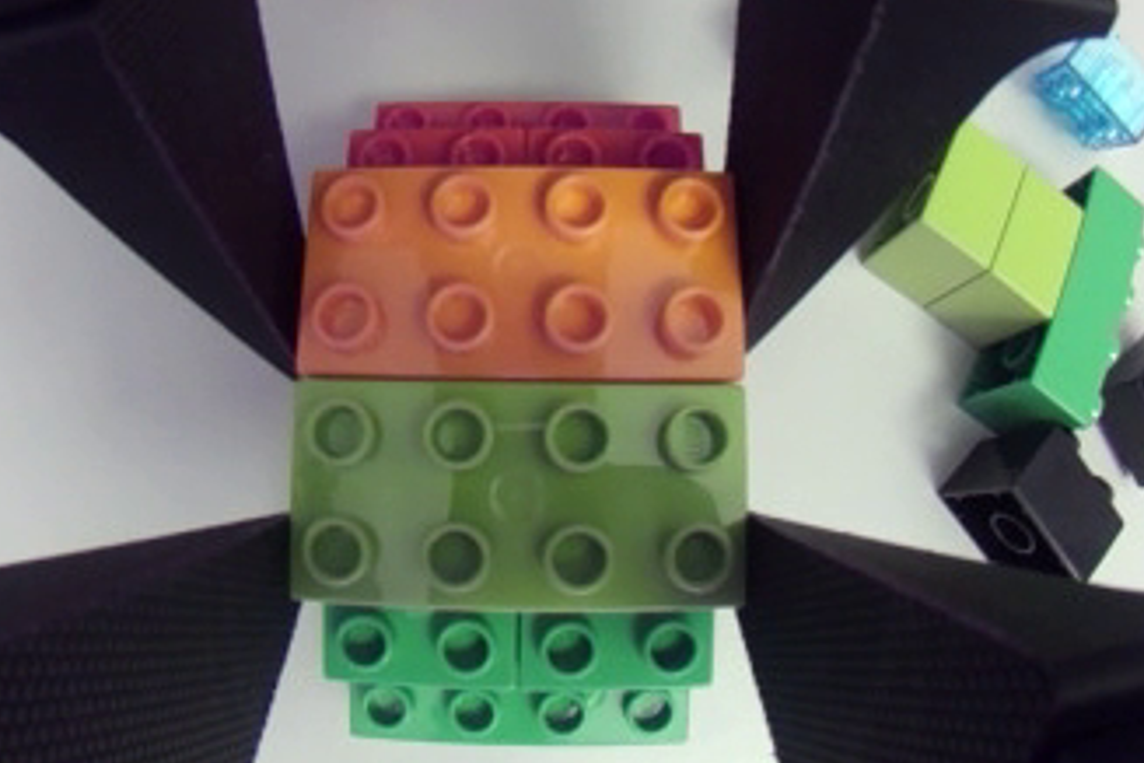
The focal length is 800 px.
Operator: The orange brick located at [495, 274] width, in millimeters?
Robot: Roughly 34 mm
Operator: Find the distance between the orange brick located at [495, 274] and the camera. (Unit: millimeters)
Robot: Roughly 123 mm
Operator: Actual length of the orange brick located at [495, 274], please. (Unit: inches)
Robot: Roughly 2.7 in
